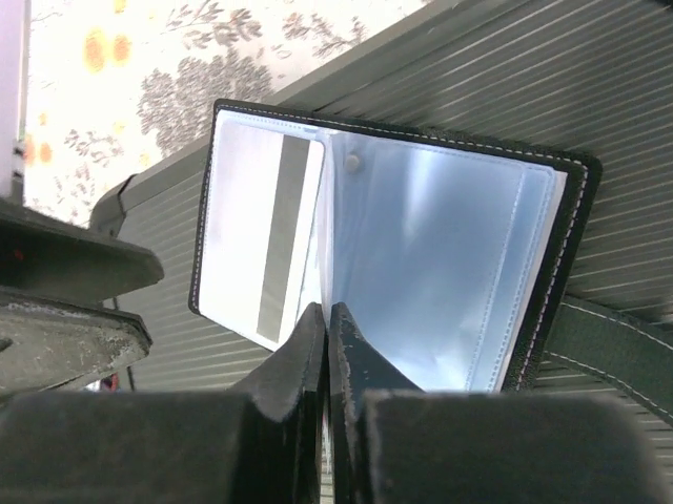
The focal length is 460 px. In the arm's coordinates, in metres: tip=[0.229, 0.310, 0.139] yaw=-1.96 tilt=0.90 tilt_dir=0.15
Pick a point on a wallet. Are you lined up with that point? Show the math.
Wallet: at (408, 223)
Going straight down, the gripper lands at: (370, 296)
Offset right in the picture: about 0.018 m
Offset up in the picture: about 0.029 m
Picture right, in the arm's axes = (cos(yaw), sin(yaw)) = (cos(-1.96), sin(-1.96)) = (-0.379, -0.925)
Picture up, in the arm's axes = (-sin(yaw), cos(yaw)) = (0.925, -0.379)
Move = offset right * picture right + offset up * picture up = 0.018 * (-0.379, -0.925) + 0.029 * (0.925, -0.379) = (0.020, -0.028) m
New position = tip + move = (0.229, 0.310) + (0.020, -0.028) = (0.249, 0.282) m
Length of the move = sqrt(0.020^2 + (-0.028)^2) = 0.034 m
Lined up (within 0.02 m)? 0.034 >= 0.02, so no
